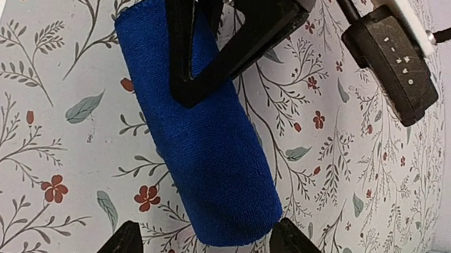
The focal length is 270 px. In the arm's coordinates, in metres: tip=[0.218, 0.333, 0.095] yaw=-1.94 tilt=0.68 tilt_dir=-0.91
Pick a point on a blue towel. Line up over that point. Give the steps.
Blue towel: pixel (211, 151)
Where the gripper would land: (158, 190)
Error right in the picture ≈ 0.016 m
Error up in the picture ≈ 0.030 m
Picture right, in the arm's axes = (cos(yaw), sin(yaw)) = (cos(-1.94), sin(-1.94)) = (-0.361, -0.933)
Picture up, in the arm's axes = (-sin(yaw), cos(yaw)) = (0.933, -0.361)
Move = error right × picture right + error up × picture up = 0.016 × (-0.361, -0.933) + 0.030 × (0.933, -0.361) = (0.022, -0.026) m
Target = tip + move = (0.218, 0.333) + (0.022, -0.026) = (0.240, 0.307) m
Length of the move = √(0.022² + (-0.026)²) = 0.034 m
Lined up before the move (within 0.02 m)? 0.034 ≥ 0.02, so no
